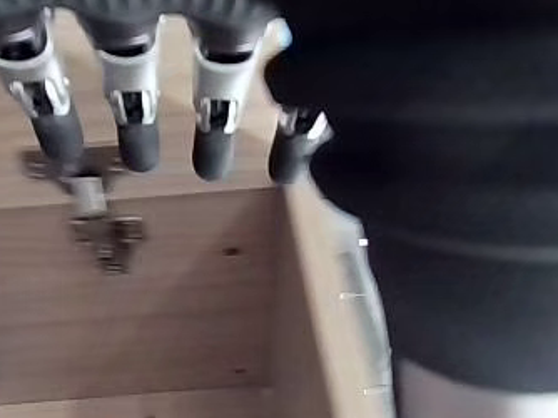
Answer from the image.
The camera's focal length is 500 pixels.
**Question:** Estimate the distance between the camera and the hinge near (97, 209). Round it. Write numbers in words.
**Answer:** Twenty-five centimetres.

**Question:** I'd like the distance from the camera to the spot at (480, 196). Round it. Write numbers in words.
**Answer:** Five centimetres.

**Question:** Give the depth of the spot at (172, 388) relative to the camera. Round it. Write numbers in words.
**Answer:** Forty-nine centimetres.

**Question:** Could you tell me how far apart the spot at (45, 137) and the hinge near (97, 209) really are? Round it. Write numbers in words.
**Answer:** Ten centimetres.

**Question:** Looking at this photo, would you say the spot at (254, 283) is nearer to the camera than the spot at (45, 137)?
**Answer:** No.

